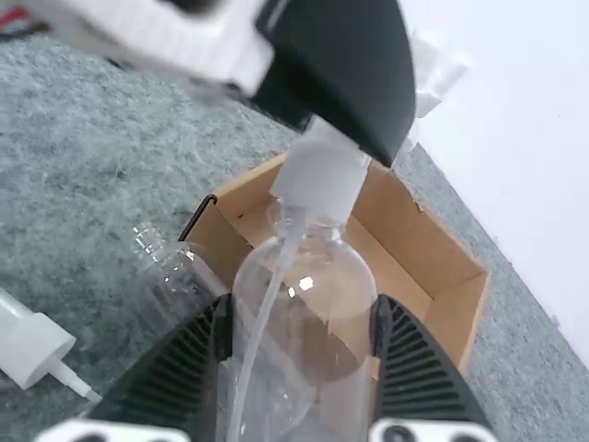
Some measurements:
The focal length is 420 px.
Operator: Can you tell how far the held bottle near x=307, y=275 is from the camera in centimeters? No need to be exact.
Robot: Approx. 12 centimetres
Operator: What distance separates the held bottle near x=307, y=275 from the point at x=574, y=233 in centimeters? No need to be exact.
Robot: Approx. 42 centimetres
Operator: farther from camera: the point at x=141, y=122 or the point at x=325, y=296?
Robot: The point at x=141, y=122
